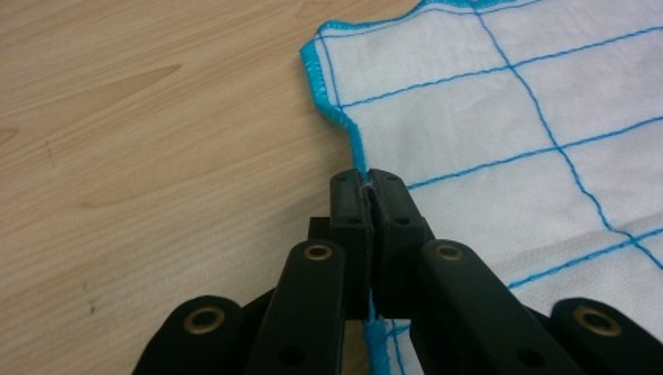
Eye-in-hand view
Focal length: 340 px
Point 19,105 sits 15.0 cm from the camera.
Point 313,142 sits 14.0 cm from the camera.
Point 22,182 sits 13.3 cm from the camera.
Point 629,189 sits 12.9 cm from the camera.
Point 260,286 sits 11.4 cm from the camera.
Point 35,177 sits 13.4 cm from the camera.
